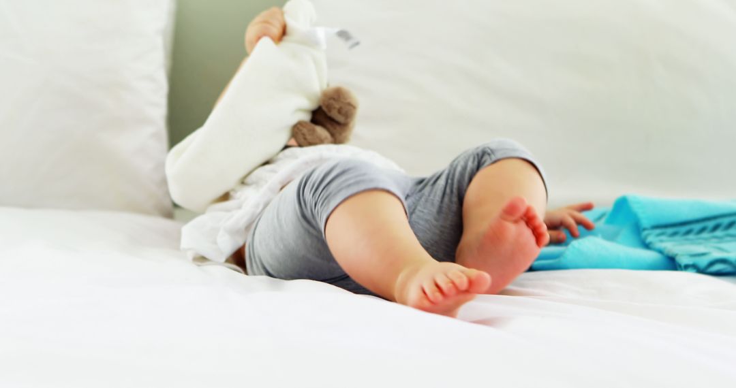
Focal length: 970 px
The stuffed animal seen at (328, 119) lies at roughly 135.8 cm from the camera.
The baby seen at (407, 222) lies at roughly 94.1 cm from the camera.
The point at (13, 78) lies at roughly 148.0 cm from the camera.
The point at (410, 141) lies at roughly 160.5 cm from the camera.
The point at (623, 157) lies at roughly 159.7 cm from the camera.
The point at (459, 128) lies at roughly 161.0 cm from the camera.
